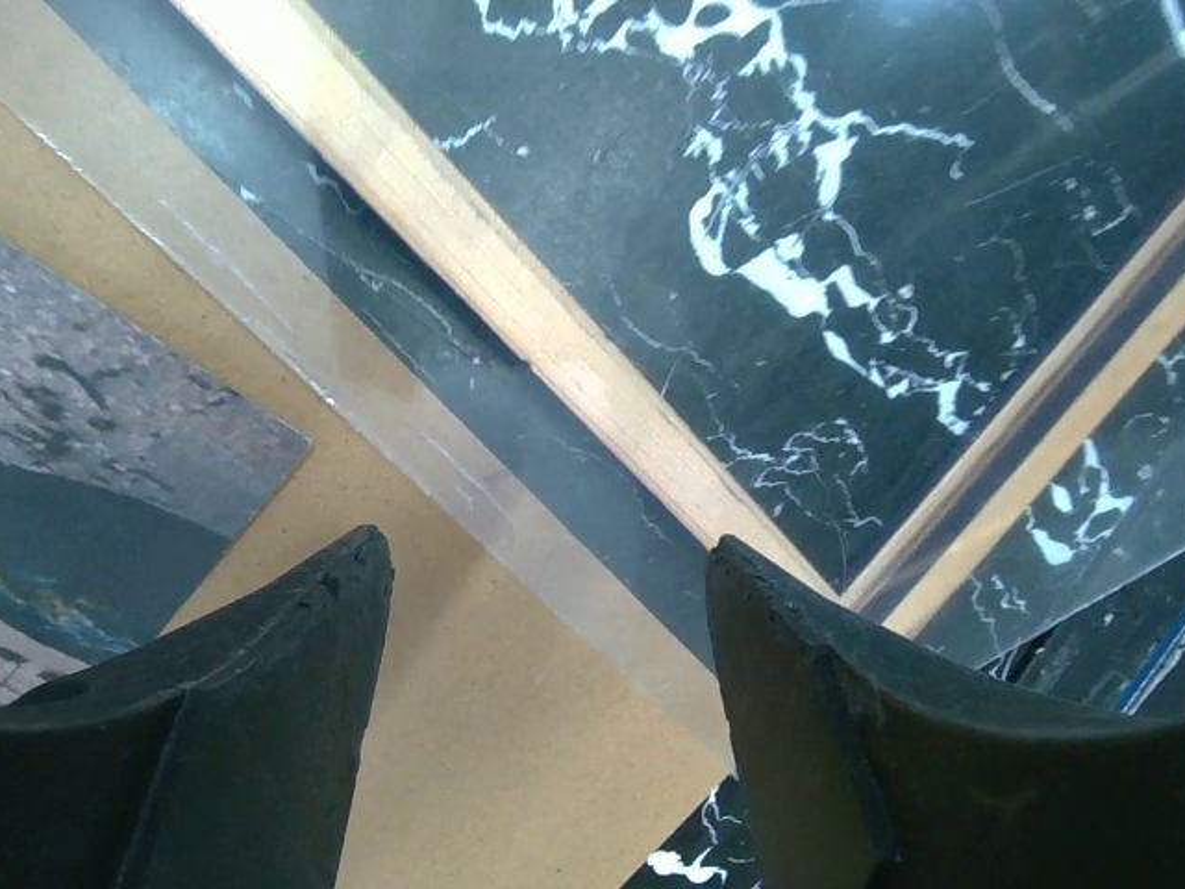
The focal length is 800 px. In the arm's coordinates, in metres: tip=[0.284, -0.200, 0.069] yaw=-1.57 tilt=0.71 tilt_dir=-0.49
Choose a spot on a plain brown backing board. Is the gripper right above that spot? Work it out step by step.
Plain brown backing board: pixel (536, 776)
Spot straight below the gripper: (475, 480)
Error right in the picture ~ 0.015 m
Error up in the picture ~ -0.088 m
Picture right, in the arm's axes = (cos(yaw), sin(yaw)) = (cos(-1.57), sin(-1.57)) = (0.001, -1.000)
Picture up, in the arm's axes = (-sin(yaw), cos(yaw)) = (1.000, 0.001)
Move = error right * picture right + error up * picture up = 0.015 * (0.001, -1.000) + (-0.088) * (1.000, 0.001) = (-0.088, -0.015) m
New position = tip + move = (0.284, -0.200) + (-0.088, -0.015) = (0.196, -0.215) m
Length of the move = sqrt((-0.088)**2 + (-0.015)**2) = 0.089 m
Lined up (within 0.02 m)? 0.089 >= 0.02, so no
